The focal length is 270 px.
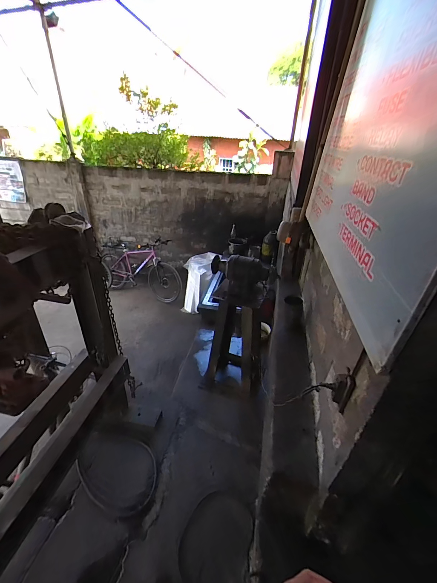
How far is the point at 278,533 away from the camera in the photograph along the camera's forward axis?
1076 millimetres

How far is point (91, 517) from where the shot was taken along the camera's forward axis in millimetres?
1340

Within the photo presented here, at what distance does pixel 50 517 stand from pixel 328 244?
1.895 meters

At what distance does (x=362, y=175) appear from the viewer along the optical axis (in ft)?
3.066

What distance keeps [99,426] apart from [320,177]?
218.6 cm

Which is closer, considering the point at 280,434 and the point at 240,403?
the point at 280,434

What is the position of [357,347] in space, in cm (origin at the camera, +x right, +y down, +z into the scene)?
(46.0, 18.5, 88.0)

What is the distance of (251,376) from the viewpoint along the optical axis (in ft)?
6.680

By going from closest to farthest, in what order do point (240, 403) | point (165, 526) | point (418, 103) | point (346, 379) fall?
point (418, 103) → point (346, 379) → point (165, 526) → point (240, 403)

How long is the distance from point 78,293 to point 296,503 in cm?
131.8

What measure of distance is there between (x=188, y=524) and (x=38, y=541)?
69.2 cm

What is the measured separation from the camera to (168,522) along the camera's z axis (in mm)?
1342

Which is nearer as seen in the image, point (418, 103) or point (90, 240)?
point (418, 103)

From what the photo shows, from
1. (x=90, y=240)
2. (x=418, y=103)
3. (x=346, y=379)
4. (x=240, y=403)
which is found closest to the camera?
(x=418, y=103)

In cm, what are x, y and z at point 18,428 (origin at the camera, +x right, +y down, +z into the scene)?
(-86.3, 59.0, 115.1)

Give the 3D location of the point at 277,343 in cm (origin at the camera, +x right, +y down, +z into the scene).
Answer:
(46.3, 40.3, 207.2)

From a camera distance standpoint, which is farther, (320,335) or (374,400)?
(320,335)

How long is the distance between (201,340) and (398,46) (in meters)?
2.333

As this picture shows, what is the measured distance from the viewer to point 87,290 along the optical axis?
4.108ft

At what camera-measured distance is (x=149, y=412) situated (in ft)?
5.998

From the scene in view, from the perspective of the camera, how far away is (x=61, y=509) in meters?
1.356

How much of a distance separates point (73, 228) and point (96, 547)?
144.9 centimetres

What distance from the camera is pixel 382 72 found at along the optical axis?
900 mm
